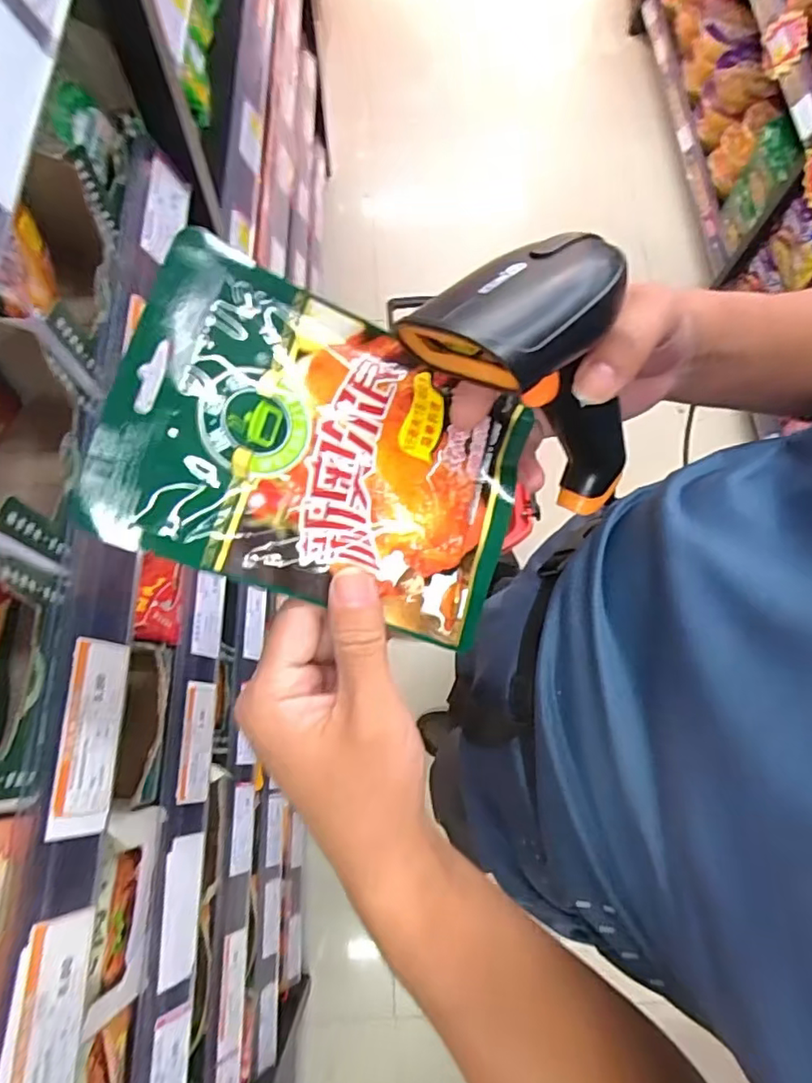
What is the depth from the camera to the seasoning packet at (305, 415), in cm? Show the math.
Edges: (113, 380), (511, 525)
Physical span across the view: about 18.3 cm
Apparent span = sqrt((511 - 113)^2 + (525 - 380)^2) = 424 px
Focal length: about 580 px
Depth = focal length * physical span / apparent span = 580 * 18.3 / 424 = 25.0 cm
